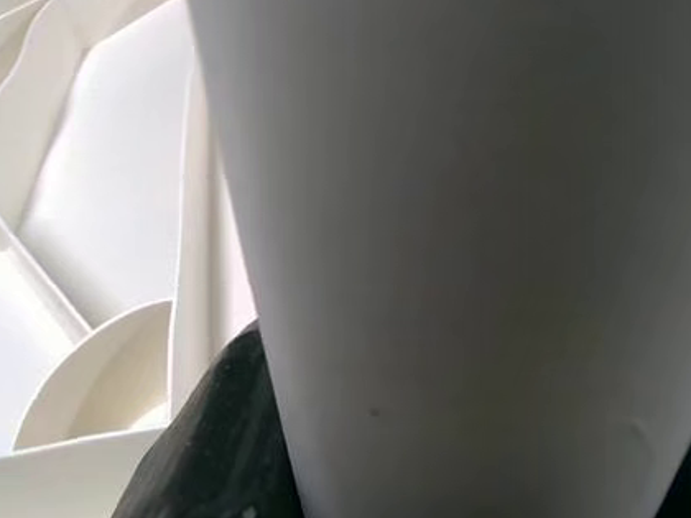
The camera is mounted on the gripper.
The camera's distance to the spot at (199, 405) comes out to 65 mm.
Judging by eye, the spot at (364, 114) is 46 mm from the camera.
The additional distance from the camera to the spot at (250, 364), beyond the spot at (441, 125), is 22 mm.
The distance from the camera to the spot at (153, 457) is 63 mm.
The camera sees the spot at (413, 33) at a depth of 42 mm.
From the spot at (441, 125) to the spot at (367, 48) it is 7 mm.
